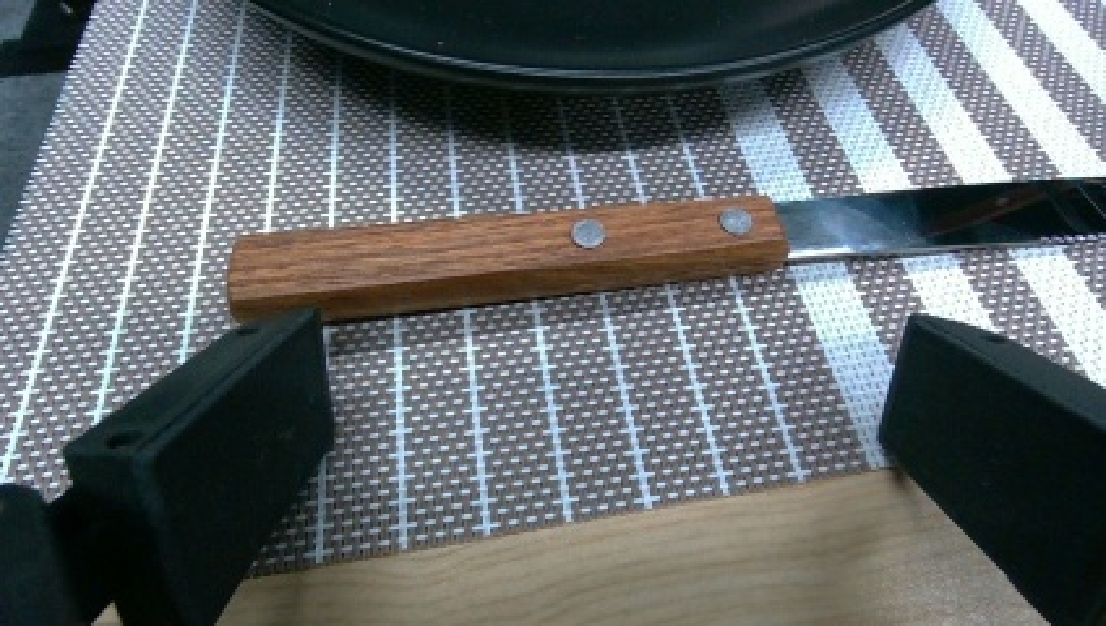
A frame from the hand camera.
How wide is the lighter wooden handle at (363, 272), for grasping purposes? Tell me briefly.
The physical width of the lighter wooden handle at (363, 272) comes out to 1.4 cm.

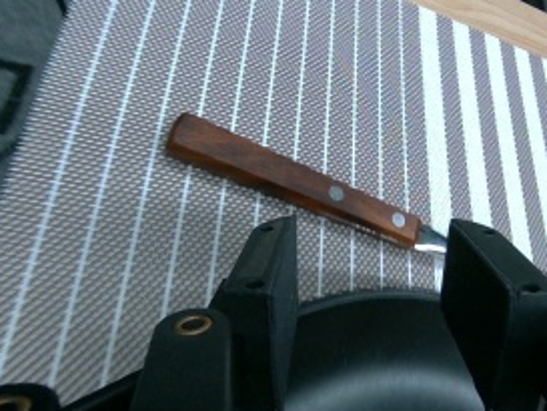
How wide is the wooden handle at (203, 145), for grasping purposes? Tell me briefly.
The physical width of the wooden handle at (203, 145) comes out to 1.5 cm.

